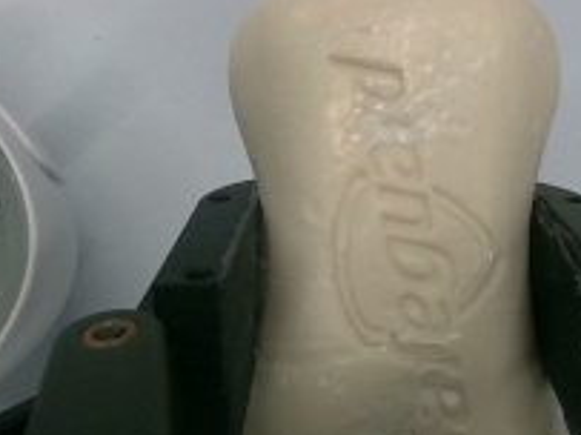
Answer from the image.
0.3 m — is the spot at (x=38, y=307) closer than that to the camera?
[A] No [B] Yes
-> B
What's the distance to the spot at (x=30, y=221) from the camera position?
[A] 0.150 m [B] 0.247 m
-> A
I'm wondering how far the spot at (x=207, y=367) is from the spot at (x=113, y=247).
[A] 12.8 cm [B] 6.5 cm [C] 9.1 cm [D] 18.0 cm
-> A
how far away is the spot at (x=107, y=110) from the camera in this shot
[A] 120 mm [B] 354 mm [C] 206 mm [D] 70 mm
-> C
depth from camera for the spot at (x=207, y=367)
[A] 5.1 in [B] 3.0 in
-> B
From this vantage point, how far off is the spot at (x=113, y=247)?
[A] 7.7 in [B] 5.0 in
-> A
